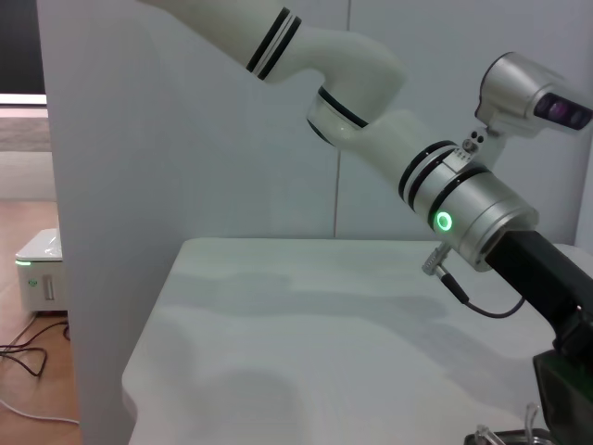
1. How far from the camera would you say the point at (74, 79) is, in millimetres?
It's about 712 millimetres away.
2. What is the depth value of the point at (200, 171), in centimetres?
77.2 centimetres.
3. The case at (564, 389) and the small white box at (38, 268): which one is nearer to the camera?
That's the case.
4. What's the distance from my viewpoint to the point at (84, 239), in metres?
Maybe 0.783 metres.
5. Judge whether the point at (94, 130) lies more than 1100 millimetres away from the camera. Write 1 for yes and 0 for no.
0
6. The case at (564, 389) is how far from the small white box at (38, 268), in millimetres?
They're about 2056 millimetres apart.
